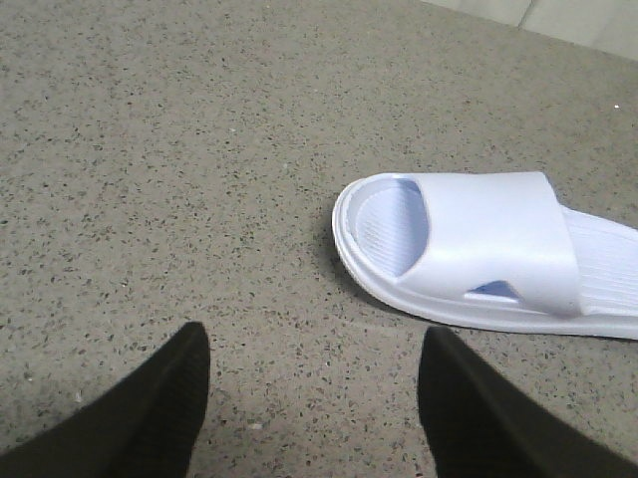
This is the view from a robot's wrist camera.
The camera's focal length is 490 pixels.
Operator: Estimate the distance between the camera and the spot at pixel x=552, y=445.
Robot: 7.0 cm
Operator: Estimate the distance between the camera and the spot at pixel x=571, y=229.
Robot: 28.9 cm
Operator: Estimate the distance between the camera and the spot at pixel x=57, y=439.
Robot: 6.7 cm
